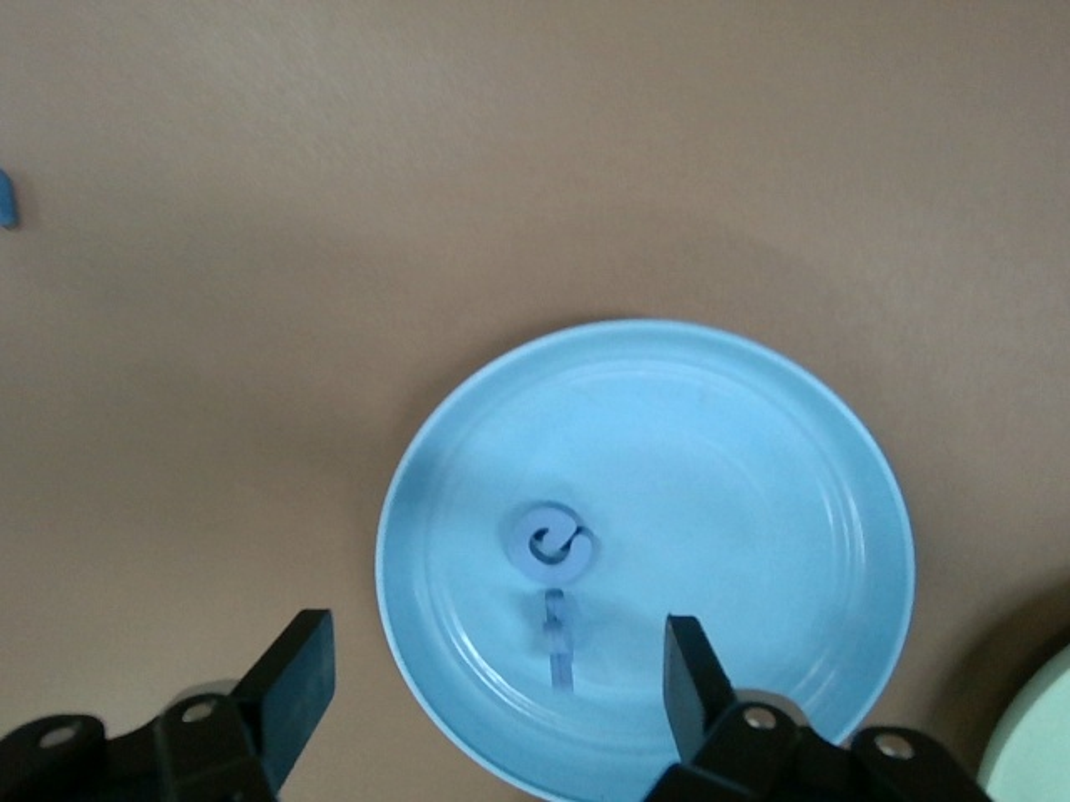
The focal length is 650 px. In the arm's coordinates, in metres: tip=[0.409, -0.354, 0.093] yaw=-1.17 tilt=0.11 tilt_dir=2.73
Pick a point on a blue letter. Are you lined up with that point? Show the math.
Blue letter: at (552, 545)
Where the gripper would land: (531, 530)
Error right in the picture ≈ 0.008 m
Error up in the picture ≈ -0.007 m
Picture right, in the arm's axes = (cos(yaw), sin(yaw)) = (cos(-1.17), sin(-1.17)) = (0.390, -0.921)
Picture up, in the arm's axes = (-sin(yaw), cos(yaw)) = (0.921, 0.390)
Move = error right * picture right + error up * picture up = 0.008 * (0.390, -0.921) + (-0.007) * (0.921, 0.390) = (-0.003, -0.010) m
Target = tip + move = (0.409, -0.354) + (-0.003, -0.010) = (0.406, -0.364) m
Length of the move = sqrt((-0.003)^2 + (-0.010)^2) = 0.010 m
Lined up (within 0.02 m)? 0.010 < 0.02, so yes
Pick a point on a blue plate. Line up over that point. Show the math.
Blue plate: at (768, 433)
Where the gripper would land: (531, 530)
Error right in the picture ≈ 0.090 m
Error up in the picture ≈ 0.037 m
Picture right, in the arm's axes = (cos(yaw), sin(yaw)) = (cos(-1.17), sin(-1.17)) = (0.390, -0.921)
Picture up, in the arm's axes = (-sin(yaw), cos(yaw)) = (0.921, 0.390)
Move = error right * picture right + error up * picture up = 0.090 * (0.390, -0.921) + 0.037 * (0.921, 0.390) = (0.069, -0.068) m
Target = tip + move = (0.409, -0.354) + (0.069, -0.068) = (0.478, -0.422) m
Length of the move = sqrt(0.069^2 + (-0.068)^2) = 0.097 m
Lined up before moving (within 0.02 m)? 0.097 >= 0.02, so no
